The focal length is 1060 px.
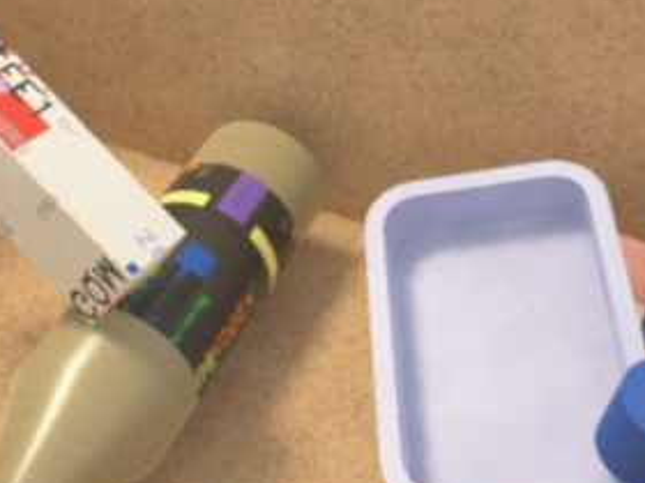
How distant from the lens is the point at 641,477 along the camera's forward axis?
352mm

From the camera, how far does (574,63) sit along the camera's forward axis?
50.7cm

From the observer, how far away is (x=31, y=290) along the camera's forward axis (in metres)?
0.592

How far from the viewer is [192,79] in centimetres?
61.7

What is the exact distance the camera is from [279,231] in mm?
553

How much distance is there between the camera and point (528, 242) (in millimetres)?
464

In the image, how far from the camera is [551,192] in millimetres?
458
